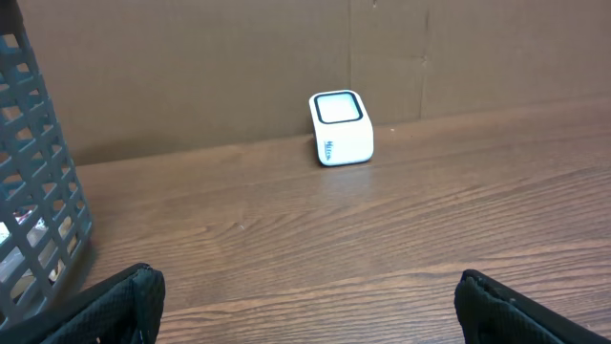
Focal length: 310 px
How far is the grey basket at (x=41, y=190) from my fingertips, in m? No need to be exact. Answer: 0.28
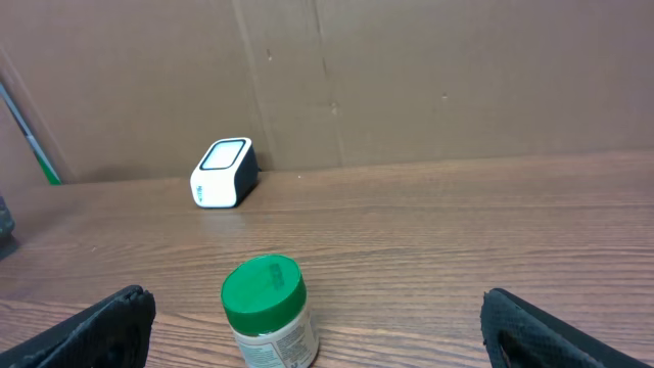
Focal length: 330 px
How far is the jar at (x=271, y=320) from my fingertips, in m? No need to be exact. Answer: 0.17
